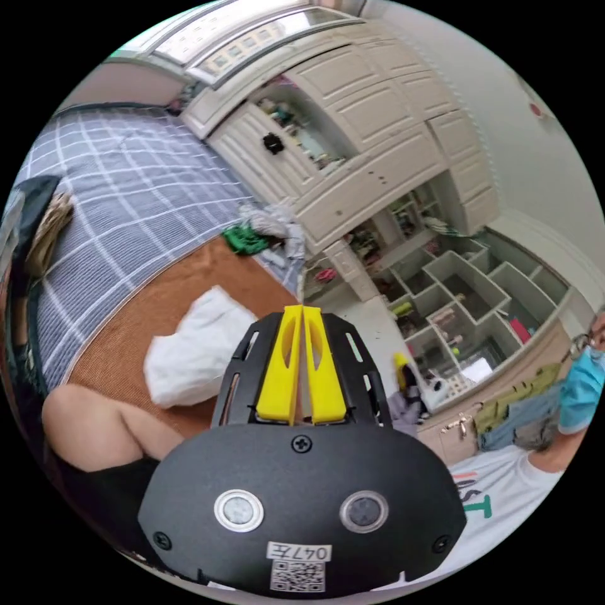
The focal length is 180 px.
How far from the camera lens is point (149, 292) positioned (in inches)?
24.56

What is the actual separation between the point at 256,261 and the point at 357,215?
164.0 centimetres

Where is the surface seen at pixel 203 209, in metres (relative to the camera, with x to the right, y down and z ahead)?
(-0.837, -0.816, 1.219)

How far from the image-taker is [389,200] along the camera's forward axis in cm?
208.5

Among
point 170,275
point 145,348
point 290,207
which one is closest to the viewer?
point 145,348

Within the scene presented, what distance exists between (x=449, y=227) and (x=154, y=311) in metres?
4.311

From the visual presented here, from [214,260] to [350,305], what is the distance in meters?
2.856

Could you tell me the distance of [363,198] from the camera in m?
2.106

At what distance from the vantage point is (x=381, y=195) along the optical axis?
2.067 meters

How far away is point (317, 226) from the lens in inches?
93.51

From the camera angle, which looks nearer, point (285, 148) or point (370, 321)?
point (285, 148)

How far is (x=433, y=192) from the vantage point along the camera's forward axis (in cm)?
246.4

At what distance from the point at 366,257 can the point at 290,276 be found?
2.167m

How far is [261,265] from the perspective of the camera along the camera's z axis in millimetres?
1563

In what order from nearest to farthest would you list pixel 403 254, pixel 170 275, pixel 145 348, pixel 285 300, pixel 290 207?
pixel 145 348, pixel 170 275, pixel 285 300, pixel 290 207, pixel 403 254

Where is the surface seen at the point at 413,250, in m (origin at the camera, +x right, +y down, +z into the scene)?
(2.202, -1.146, 3.095)

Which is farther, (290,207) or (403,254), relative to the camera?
(403,254)

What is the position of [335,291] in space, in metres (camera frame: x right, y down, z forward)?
(0.698, -0.359, 3.935)

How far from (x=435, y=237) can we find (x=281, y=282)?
339.0 cm

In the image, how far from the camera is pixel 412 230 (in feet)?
9.930

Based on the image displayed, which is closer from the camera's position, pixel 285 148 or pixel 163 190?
pixel 163 190

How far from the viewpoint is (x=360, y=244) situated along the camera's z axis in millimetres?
3247

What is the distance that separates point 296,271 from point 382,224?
7.180ft
